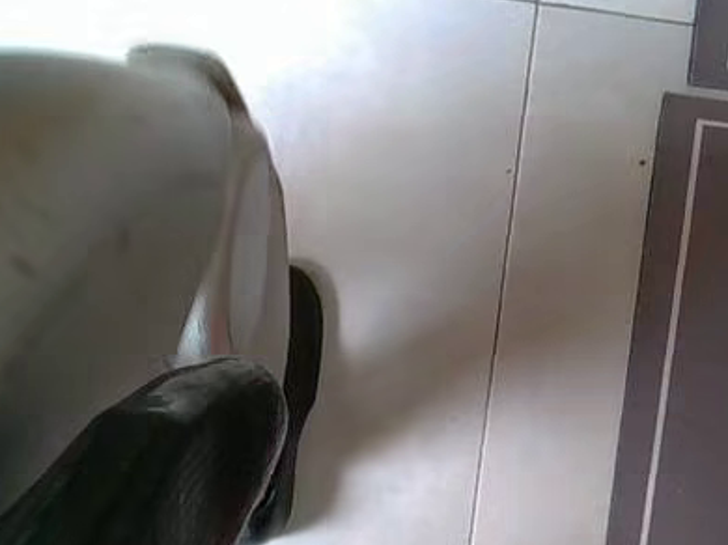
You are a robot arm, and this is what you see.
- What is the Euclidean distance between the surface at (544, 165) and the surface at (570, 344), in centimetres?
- 13.7 centimeters.
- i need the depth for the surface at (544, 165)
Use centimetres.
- 55.2 centimeters.
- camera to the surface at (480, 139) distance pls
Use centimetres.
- 55.8 centimeters.
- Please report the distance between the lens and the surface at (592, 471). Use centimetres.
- 55.2 centimeters.
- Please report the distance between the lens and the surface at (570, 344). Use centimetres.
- 55.0 centimeters.
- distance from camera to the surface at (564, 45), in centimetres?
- 55.5 centimeters.
